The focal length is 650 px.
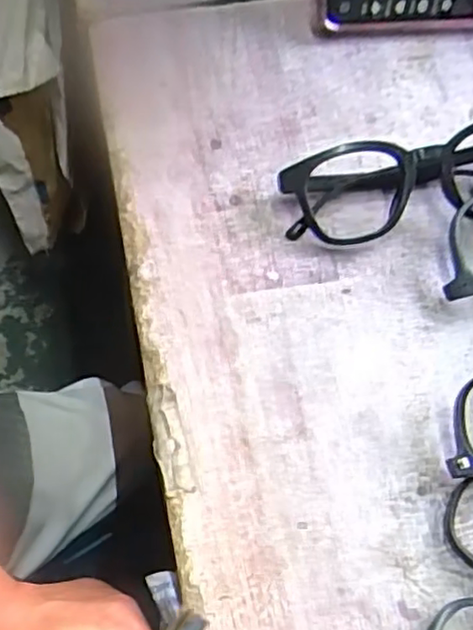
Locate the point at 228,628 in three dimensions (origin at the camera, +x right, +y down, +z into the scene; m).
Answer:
(-0.001, 0.142, 0.276)

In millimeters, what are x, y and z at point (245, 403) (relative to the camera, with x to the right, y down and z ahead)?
(4, 46, 331)

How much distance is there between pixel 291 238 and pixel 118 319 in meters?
0.800

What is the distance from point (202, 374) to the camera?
0.337 m

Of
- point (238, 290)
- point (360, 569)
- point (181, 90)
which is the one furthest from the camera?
point (181, 90)

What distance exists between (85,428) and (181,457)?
0.836ft

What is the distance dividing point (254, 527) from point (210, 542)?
0.073ft

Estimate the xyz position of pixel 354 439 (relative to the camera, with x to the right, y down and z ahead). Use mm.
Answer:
(58, 64, 331)

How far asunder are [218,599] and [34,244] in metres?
0.771

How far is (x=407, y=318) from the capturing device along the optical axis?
36.8cm

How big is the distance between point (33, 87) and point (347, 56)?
225 mm

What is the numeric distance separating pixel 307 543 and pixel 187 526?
5.7 cm

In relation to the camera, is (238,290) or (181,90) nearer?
(238,290)

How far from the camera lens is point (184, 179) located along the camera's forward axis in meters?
0.389

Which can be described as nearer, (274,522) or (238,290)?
(274,522)

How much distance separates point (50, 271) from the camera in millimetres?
1176

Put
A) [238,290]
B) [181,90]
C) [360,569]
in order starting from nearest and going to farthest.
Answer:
[360,569] < [238,290] < [181,90]

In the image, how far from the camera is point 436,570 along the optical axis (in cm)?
30.5

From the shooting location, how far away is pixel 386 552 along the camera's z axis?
0.305 metres

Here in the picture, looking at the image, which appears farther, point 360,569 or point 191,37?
point 191,37

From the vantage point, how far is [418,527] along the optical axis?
12.36 inches

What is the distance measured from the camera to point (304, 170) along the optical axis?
375 millimetres

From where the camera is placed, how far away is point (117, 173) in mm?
387
